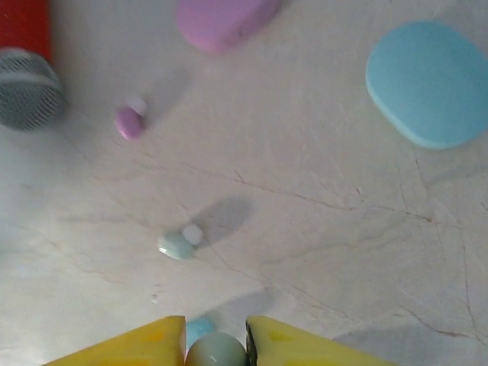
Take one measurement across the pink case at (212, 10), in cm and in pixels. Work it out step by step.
Physical span ≈ 5.6 cm
Opposite edges: (176, 10), (277, 10)
Apparent span = 277 - 176 = 101 px
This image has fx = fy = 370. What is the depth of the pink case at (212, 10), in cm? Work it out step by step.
Distance from the camera = focal length × physical span / apparent span = 370 × 5.6 / 101 = 20.5 cm
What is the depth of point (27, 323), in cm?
27.6
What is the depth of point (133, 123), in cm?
23.3
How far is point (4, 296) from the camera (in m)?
0.287
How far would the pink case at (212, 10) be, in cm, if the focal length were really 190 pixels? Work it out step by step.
Distance from the camera = focal length × physical span / apparent span = 190 × 5.6 / 101 = 10.5 cm
